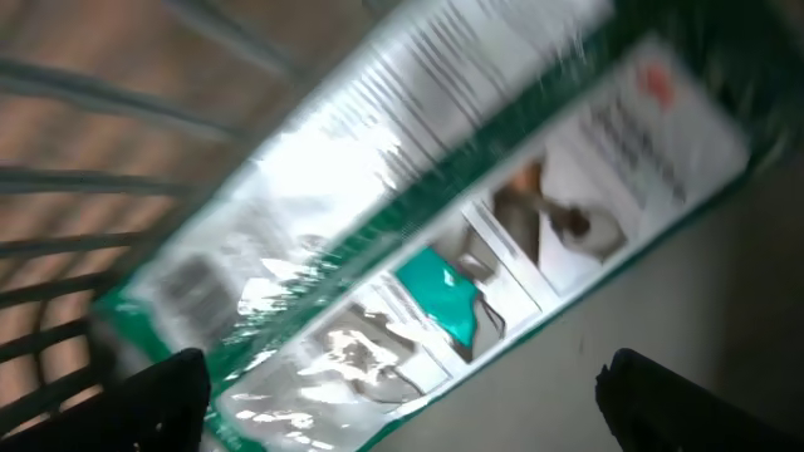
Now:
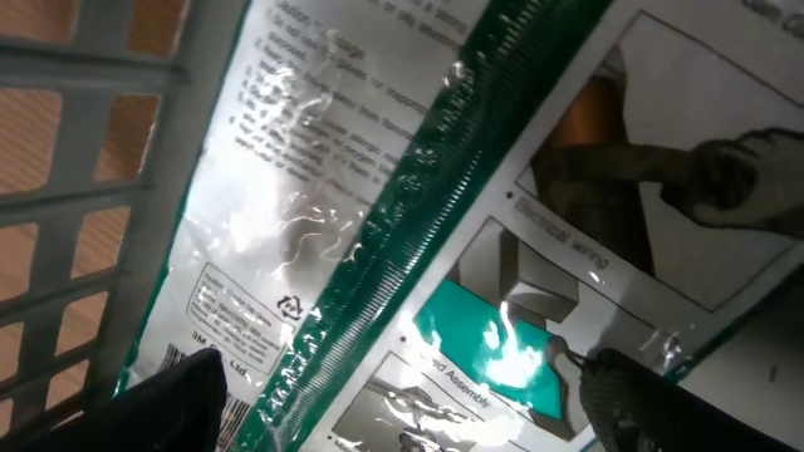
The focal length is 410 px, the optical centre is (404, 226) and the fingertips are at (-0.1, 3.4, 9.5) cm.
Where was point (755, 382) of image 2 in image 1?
[571, 348]
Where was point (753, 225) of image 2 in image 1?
[587, 251]
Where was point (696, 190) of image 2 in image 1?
[566, 226]
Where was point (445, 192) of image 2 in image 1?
[440, 195]
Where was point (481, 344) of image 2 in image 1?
[434, 290]
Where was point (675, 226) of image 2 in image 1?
[552, 241]
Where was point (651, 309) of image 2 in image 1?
[532, 286]
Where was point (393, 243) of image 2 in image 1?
[401, 219]
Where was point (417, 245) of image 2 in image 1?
[414, 222]
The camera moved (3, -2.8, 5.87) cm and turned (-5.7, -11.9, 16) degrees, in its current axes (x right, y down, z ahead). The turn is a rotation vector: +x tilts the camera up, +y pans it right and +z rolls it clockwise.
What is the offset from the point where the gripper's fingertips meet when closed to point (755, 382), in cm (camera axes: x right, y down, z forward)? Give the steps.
Same point in image 1: (571, 348)
Lens distortion: small
Corrected for the turn = (571, 348) rotated by (5.7, 11.9, -16) degrees = (701, 249)
Shift in y = 249 - 382 = -133 px
Pixels from centre = 249 - 226 = 23 px
Depth = (focal length × move down - pixels from centre × move ahead) / shift = (410 × (-2.8) - 23 × 5.87) / (-133) = (-1148 - 135.01) / (-133) = -1283.01 / (-133) = 9.6 cm
Right of the camera ≈ 8.4 cm
Down from the camera ≈ 3.7 cm
Offset = (right, down, depth) - fingertips = (8.4, 3.7, 9.6) - (-0.1, 3.4, 9.5) = (8.5, 0.3, 0.1) cm
Would the fingertips close on that exact spot? no
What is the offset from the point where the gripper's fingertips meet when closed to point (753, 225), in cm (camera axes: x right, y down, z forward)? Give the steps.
Same point in image 1: (587, 251)
Lens distortion: small
Corrected for the turn = (587, 251) rotated by (5.7, 11.9, -16) degrees = (695, 140)
Shift in y = 140 - 225 = -85 px
Pixels from centre = 140 - 226 = -86 px
Depth = (focal length × move down - pixels from centre × move ahead) / shift = (410 × (-2.8) - (-86) × 5.87) / (-85) = (-1148 - (-504.82)) / (-85) = -643.18 / (-85) = 7.6 cm
Right of the camera = (x - centre x) × depth / focal length = (753 - 404) × 7.6 / 410 = 6.5 cm
Down from the camera = (y - centre y) × depth / focal length = (225 - 226) × 7.6 / 410 = 0.0 cm
Offset = (right, down, depth) - fingertips = (6.5, 0.0, 7.6) - (-0.1, 3.4, 9.5) = (6.6, -3.4, -1.9) cm
Would the fingertips close on that exact spot? no
